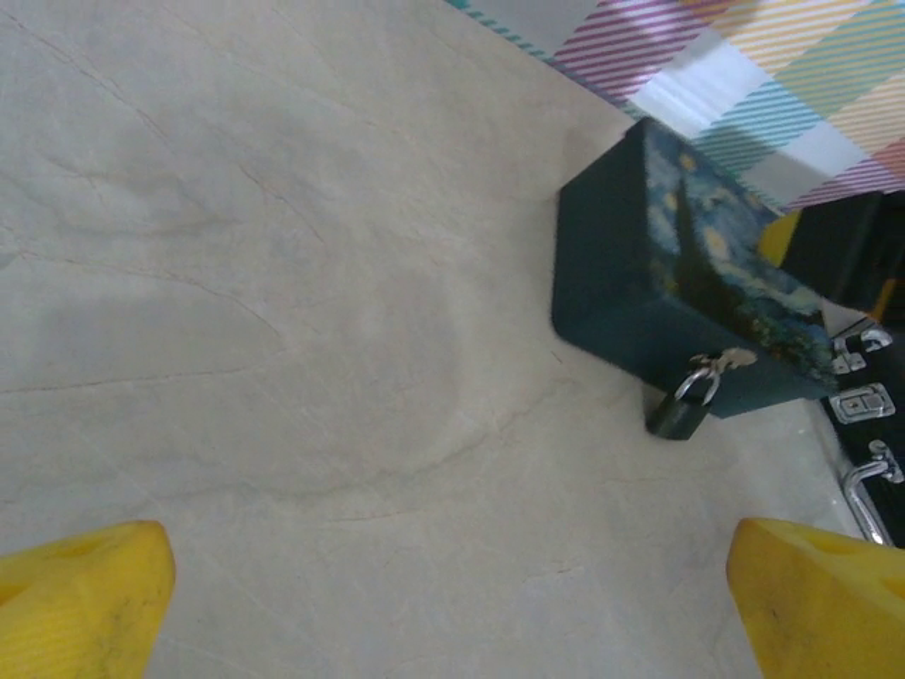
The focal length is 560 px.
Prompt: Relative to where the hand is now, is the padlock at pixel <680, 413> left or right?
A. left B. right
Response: B

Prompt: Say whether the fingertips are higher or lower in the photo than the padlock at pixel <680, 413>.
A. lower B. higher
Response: A

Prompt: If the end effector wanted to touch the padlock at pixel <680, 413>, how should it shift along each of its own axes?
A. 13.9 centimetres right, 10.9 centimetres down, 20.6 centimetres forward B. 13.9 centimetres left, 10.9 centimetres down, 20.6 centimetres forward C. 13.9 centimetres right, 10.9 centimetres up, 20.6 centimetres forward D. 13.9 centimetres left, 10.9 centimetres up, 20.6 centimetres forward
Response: A

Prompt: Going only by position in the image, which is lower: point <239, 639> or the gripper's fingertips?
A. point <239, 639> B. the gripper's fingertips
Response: A

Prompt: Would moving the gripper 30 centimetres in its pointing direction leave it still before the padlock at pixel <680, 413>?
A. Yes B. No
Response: B

